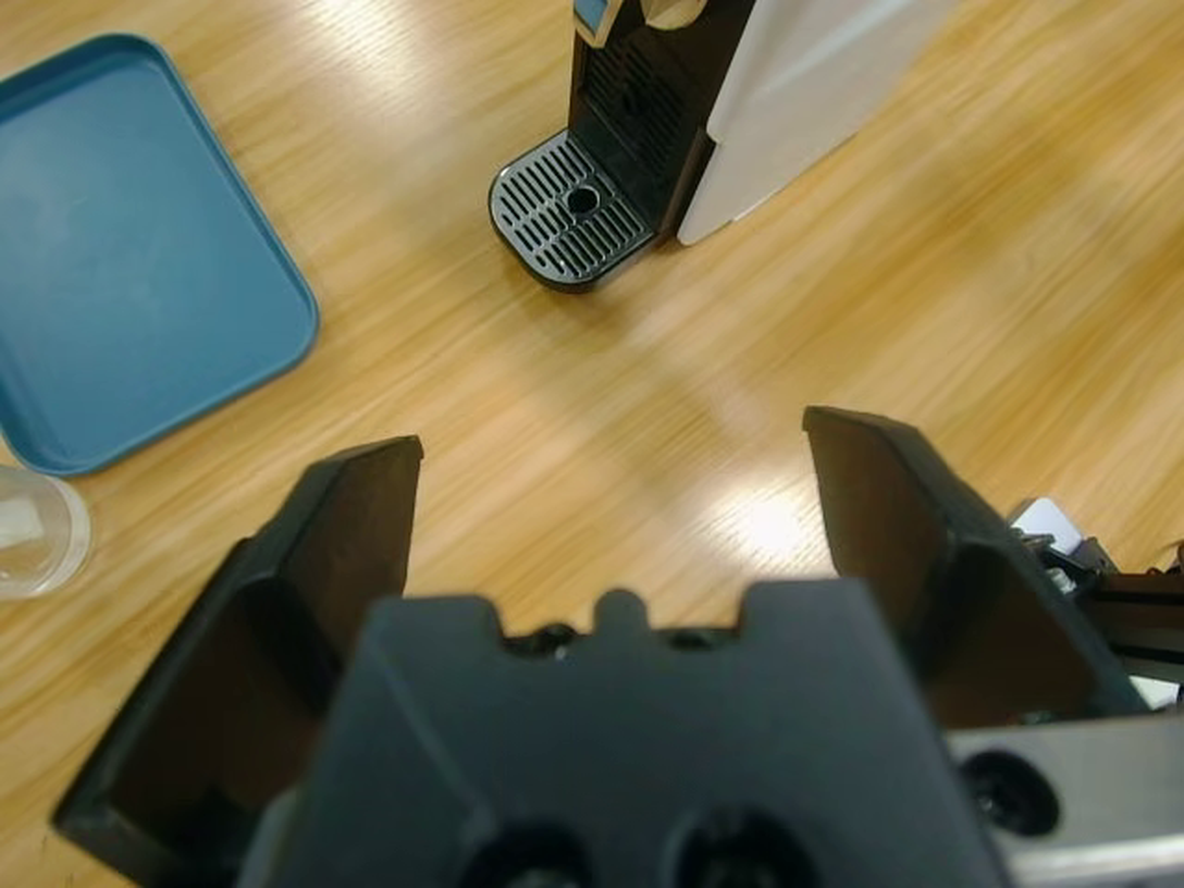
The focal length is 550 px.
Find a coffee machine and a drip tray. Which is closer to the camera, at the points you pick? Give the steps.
Coffee machine: at (705, 100), depth ≈ 23.0 cm
Drip tray: at (561, 213), depth ≈ 32.3 cm
Compare the depths: 23.0 < 32.3
Answer: coffee machine
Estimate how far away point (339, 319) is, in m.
0.316
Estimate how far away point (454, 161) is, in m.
0.339
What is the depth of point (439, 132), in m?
0.340
